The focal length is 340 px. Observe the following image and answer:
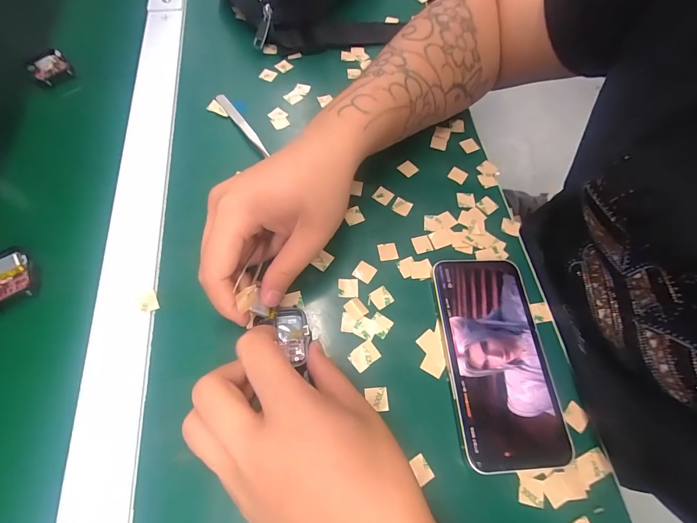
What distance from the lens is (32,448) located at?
2.824ft

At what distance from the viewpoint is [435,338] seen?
253 mm

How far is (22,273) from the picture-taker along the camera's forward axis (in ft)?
0.830

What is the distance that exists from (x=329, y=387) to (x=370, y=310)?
0.230 ft

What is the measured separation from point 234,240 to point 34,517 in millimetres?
1047

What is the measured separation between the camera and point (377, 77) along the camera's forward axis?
0.261 meters

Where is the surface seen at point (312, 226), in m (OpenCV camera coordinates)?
(-0.023, -0.022, 0.220)

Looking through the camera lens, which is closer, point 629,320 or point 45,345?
point 629,320

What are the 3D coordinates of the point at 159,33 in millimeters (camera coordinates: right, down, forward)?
(-219, -265, 398)

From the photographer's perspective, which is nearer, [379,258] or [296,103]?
[379,258]

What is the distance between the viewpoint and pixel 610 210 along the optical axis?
22.6cm

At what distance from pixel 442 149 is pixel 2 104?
1.644m

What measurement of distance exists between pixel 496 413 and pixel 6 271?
363 millimetres

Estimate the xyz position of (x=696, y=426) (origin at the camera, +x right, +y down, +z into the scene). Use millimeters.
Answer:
(187, 89, 184)

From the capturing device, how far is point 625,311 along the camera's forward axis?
235mm

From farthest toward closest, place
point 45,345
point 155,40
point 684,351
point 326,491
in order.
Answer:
1. point 45,345
2. point 155,40
3. point 684,351
4. point 326,491

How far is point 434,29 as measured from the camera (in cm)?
28.0

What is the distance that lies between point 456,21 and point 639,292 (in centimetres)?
24.9

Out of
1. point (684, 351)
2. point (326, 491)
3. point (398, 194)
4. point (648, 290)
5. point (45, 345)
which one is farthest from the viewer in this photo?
point (45, 345)

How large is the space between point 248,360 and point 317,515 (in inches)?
2.98

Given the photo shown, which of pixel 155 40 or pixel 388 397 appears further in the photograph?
pixel 155 40

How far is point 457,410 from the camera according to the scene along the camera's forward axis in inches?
8.90

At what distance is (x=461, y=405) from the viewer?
22.7 cm
